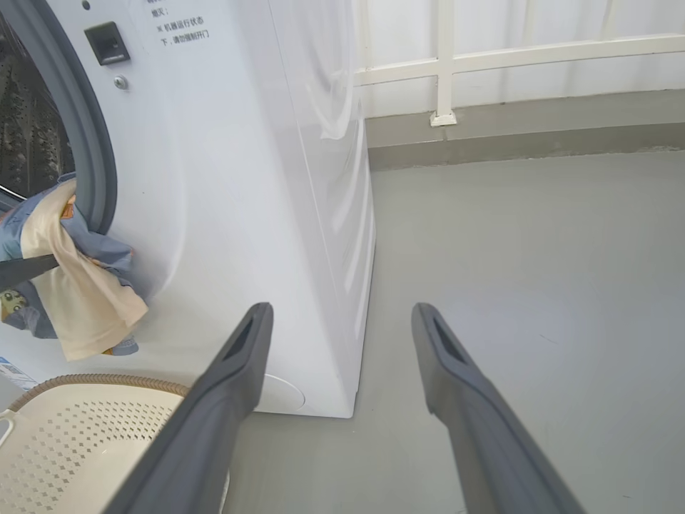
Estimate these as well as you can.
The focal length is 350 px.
Question: Give the pixel coordinates of the grey rubber gasket. Write "None" for anything that's not in the picture.
Answer: <85, 143>

Question: Looking at this photo, what's the depth of point <103, 381>? A rough figure will do.
Answer: 39 cm.

Question: Find the washing machine. Give the pixel, then the depth in centimeters. Write "None" for anything that's not in the picture.
Answer: <230, 179>, 22 cm

Question: Which is at a greater distance from the camera, the white railing at <446, 58> or point <257, 123>? Write "None" for anything that's not in the picture.
Answer: The white railing at <446, 58>.

Question: What is the depth value of point <357, 278>? A rough figure will do.
Answer: 47 cm.

